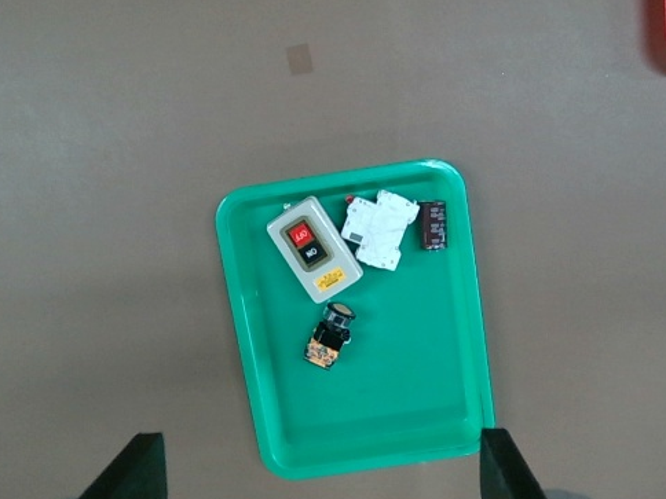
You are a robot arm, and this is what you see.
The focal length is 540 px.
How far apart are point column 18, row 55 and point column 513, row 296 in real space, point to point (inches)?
23 inches

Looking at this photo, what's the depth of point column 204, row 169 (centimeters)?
58 centimeters

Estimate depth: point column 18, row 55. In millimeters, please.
572 millimeters

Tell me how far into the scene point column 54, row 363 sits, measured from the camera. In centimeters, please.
63 centimeters

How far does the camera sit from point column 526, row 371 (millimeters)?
603 millimeters

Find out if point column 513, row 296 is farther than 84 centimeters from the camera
no

